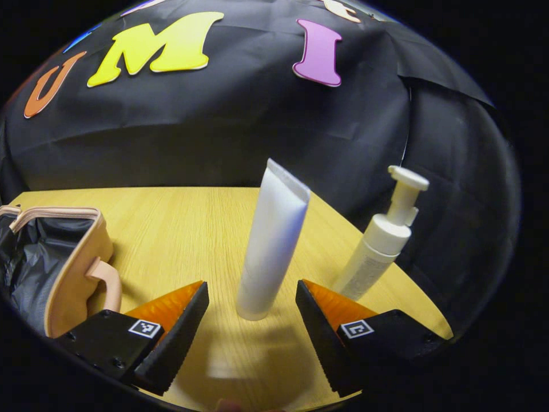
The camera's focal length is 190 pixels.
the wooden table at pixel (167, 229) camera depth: 10.0 in
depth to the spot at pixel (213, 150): 15.1 in
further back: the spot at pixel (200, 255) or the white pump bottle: the spot at pixel (200, 255)
